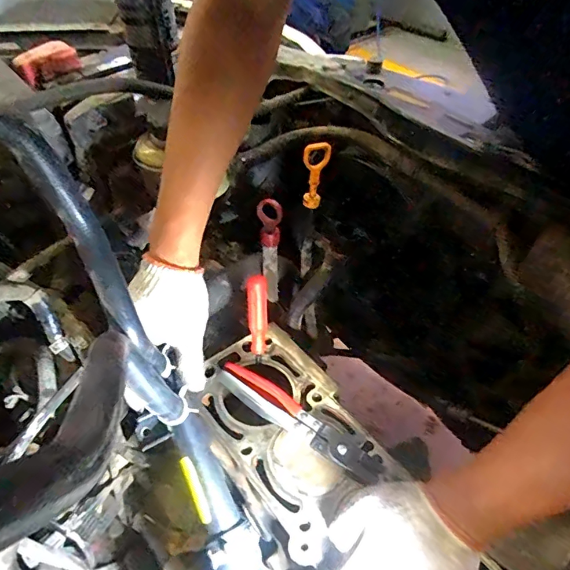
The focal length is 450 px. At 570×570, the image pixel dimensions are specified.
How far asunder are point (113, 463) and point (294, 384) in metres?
0.23

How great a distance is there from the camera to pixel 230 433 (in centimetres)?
50.3

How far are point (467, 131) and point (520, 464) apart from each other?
1.487 ft

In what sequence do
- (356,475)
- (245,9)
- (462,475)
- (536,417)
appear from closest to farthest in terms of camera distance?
1. (536,417)
2. (462,475)
3. (245,9)
4. (356,475)

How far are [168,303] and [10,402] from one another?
0.32m

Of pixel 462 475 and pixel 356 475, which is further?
pixel 356 475

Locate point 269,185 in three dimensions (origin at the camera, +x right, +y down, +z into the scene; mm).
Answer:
(-23, -152, 693)

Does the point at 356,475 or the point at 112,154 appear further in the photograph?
the point at 112,154

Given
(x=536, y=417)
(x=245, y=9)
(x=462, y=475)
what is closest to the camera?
(x=536, y=417)

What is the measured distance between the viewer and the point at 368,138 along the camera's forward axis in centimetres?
66.0

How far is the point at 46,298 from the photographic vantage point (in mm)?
542

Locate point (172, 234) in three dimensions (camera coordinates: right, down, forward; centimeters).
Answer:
(-11.1, -4.9, 44.5)

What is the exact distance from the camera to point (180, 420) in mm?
437

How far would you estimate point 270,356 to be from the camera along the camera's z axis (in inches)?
22.19

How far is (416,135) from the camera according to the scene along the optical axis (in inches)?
25.04

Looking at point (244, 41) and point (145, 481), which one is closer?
point (244, 41)

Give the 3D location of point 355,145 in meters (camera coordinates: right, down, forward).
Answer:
(0.104, -0.205, 0.667)

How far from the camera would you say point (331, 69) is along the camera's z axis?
2.334 feet

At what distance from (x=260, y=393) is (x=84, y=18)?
0.74 m

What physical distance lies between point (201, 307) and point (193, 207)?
0.10 meters

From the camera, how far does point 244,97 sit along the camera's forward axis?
450 millimetres

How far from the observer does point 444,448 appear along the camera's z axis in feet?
3.41

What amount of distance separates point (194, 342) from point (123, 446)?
190 millimetres
